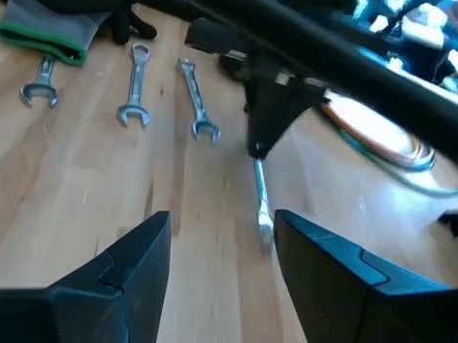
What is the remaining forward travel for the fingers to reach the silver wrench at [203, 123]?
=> 0.219 metres
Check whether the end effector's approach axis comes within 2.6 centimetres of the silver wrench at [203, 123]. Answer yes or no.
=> yes
